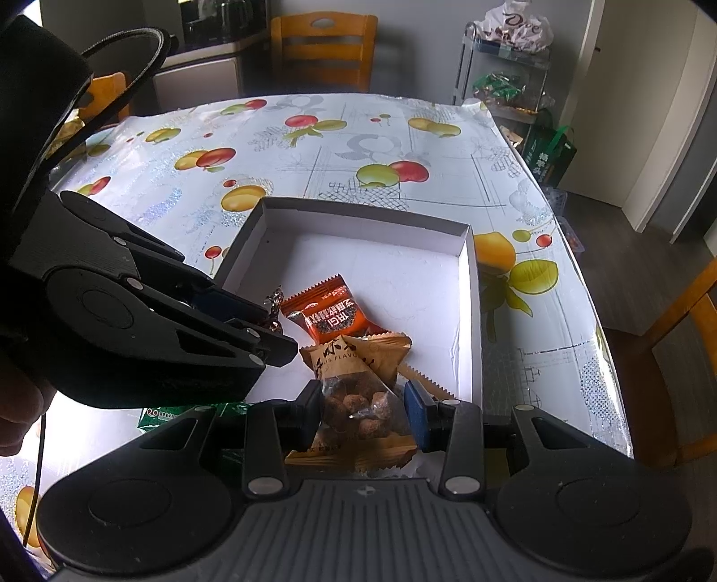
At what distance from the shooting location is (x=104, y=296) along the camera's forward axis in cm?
8.1

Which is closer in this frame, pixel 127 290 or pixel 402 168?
pixel 127 290

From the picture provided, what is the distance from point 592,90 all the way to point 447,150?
1.573m

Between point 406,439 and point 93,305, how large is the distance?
0.123 metres

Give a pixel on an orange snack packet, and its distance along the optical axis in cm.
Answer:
(327, 316), 24.0 cm

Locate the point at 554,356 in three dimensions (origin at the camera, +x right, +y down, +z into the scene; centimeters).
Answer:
(15.1, 3.9, 23.7)

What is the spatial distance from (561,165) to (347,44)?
3.539 ft

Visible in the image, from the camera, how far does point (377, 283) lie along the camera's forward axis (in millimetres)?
285

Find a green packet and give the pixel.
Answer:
(158, 416)

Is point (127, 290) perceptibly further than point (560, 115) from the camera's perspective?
No

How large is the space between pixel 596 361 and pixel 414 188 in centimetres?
27.7

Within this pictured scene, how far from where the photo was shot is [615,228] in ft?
5.346

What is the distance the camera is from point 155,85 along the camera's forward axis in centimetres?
89.6

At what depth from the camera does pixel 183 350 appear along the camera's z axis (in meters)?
0.090

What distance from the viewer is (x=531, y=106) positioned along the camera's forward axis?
1070 mm

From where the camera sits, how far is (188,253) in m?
0.308

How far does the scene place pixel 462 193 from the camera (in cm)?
37.8

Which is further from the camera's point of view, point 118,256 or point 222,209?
point 222,209

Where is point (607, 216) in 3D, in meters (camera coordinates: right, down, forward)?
(1.562, -0.593, 1.692)

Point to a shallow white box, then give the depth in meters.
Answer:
[466, 287], 0.266 meters
